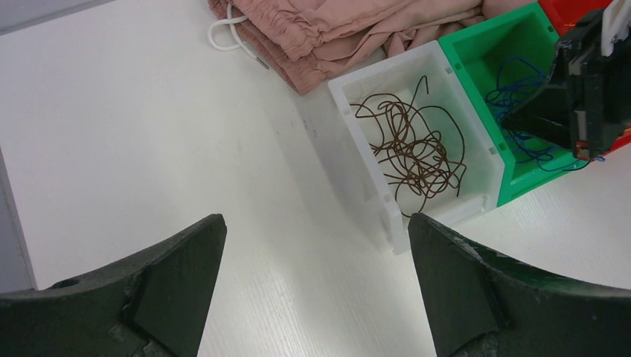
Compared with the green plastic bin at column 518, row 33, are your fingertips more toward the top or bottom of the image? bottom
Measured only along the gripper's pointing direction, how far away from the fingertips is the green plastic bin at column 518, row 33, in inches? roughly 10.7in
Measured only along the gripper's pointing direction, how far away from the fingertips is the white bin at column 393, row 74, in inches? roughly 8.4in
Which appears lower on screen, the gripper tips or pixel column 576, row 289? pixel column 576, row 289
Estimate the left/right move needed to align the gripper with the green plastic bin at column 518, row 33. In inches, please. right: 8.9in
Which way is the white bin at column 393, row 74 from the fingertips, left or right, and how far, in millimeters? right: 79mm
